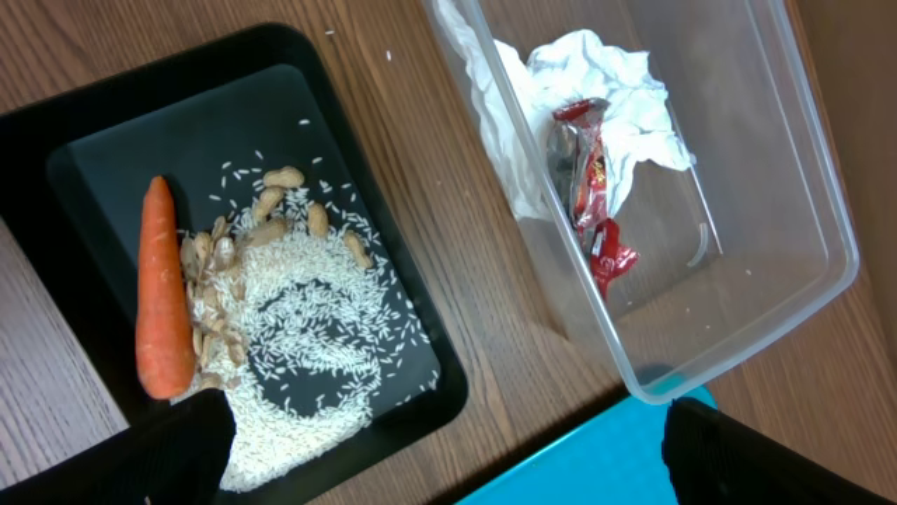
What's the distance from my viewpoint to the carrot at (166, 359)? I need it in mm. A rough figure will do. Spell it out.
Two hundred sixty-nine millimetres.

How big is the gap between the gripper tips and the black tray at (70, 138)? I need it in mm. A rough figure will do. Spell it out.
Three hundred eight millimetres.

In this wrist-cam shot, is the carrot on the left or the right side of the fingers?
Left.

